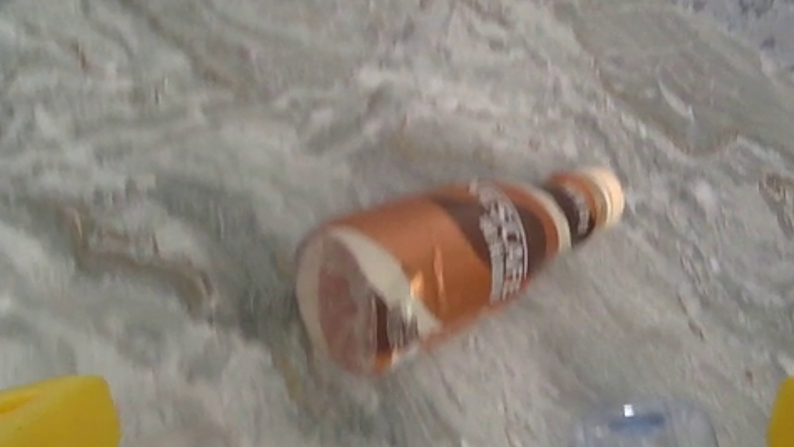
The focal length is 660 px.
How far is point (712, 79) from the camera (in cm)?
45.3
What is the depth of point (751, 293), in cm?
35.6
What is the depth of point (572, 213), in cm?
29.6
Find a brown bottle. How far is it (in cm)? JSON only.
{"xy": [396, 275], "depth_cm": 22.2}
